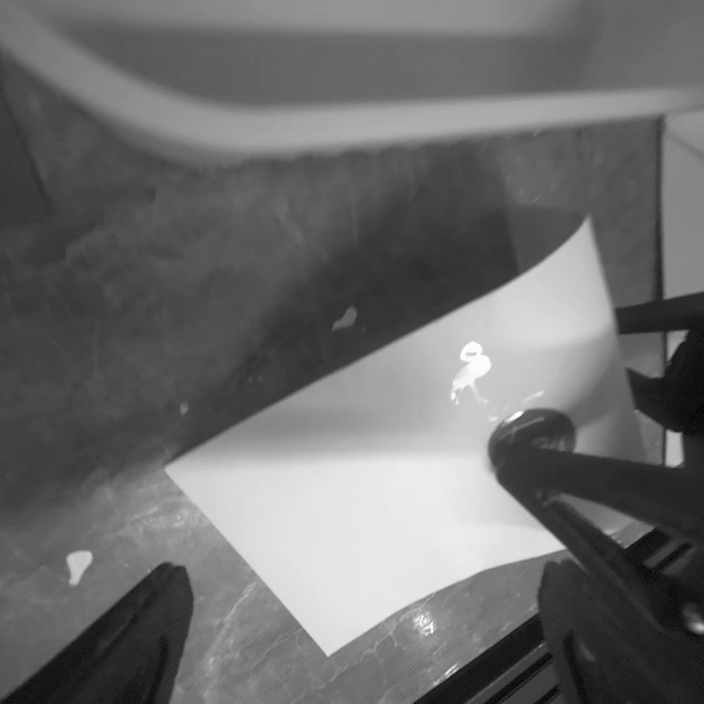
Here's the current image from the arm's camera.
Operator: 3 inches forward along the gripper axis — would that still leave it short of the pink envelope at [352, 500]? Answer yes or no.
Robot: no
